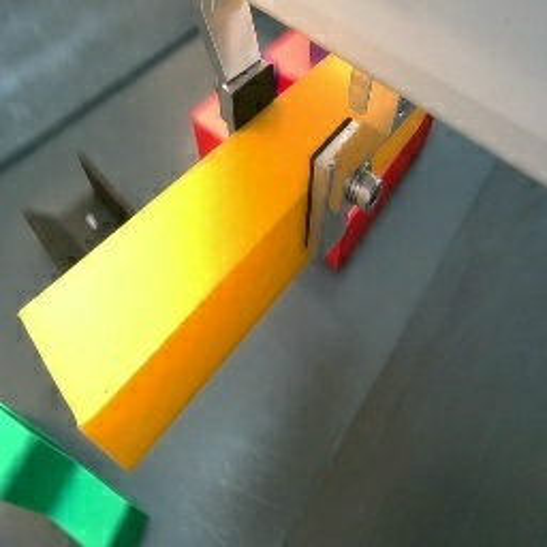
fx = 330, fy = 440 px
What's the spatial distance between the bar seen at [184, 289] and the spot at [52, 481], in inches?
~8.1 in

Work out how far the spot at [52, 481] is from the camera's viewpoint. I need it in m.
~0.233 m

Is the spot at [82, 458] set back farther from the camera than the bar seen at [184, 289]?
yes

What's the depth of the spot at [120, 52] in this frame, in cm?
~56.8 cm

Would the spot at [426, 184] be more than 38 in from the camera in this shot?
no

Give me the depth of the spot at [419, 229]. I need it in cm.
~39.7 cm

